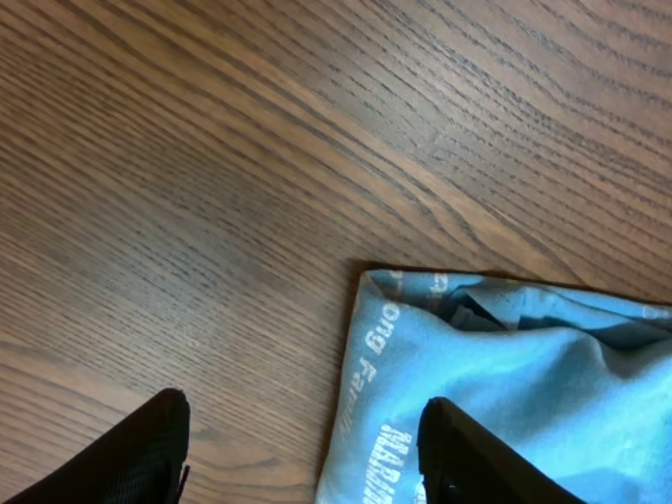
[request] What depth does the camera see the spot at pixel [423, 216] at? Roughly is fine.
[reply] 7 in
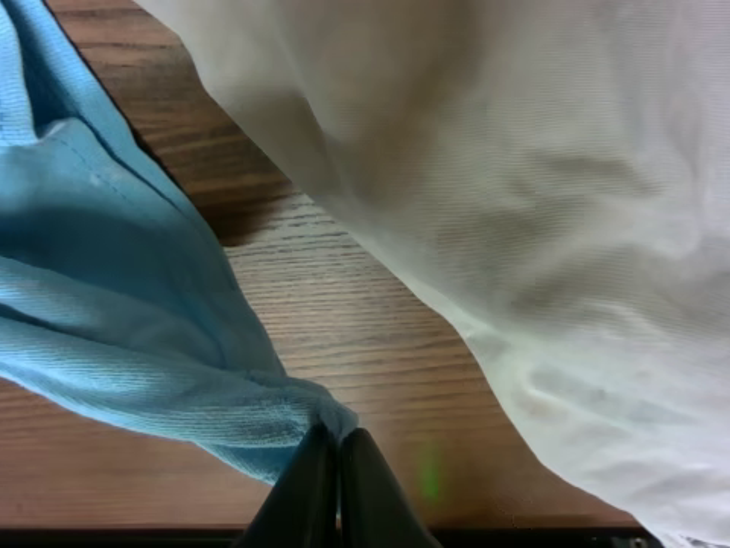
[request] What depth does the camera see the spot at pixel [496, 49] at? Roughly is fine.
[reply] 4 in
